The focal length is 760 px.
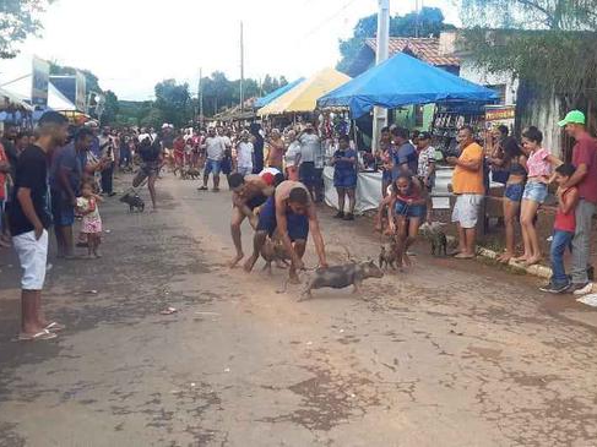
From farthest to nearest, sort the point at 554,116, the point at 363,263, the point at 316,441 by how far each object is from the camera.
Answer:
1. the point at 554,116
2. the point at 363,263
3. the point at 316,441

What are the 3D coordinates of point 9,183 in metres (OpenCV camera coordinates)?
(-3.90, -0.55, 10.58)

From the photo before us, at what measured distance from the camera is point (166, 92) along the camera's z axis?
6372cm

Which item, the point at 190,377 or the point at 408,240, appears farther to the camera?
the point at 408,240

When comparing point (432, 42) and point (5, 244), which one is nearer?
point (5, 244)

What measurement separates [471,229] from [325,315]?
388cm

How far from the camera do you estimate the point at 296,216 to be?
27.5 ft

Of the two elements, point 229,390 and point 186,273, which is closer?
point 229,390

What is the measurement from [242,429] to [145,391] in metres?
0.95

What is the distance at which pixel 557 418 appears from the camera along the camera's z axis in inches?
177

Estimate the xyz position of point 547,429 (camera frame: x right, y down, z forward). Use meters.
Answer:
(1.43, 1.19, 4.34)

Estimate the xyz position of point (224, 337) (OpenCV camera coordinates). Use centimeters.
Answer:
(-60, 93, 628)

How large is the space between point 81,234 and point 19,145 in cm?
197

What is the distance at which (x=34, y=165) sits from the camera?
20.5ft

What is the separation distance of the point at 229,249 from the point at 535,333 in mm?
5355

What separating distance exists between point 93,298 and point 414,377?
12.9 ft

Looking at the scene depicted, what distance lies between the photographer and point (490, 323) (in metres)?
6.73

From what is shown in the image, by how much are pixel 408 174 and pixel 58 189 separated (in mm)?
4548

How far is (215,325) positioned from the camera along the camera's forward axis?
6679 millimetres

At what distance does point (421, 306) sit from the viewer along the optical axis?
734cm

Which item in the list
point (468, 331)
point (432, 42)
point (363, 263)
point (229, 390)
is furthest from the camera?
point (432, 42)

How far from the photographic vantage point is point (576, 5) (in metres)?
11.0

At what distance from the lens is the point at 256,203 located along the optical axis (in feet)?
31.1
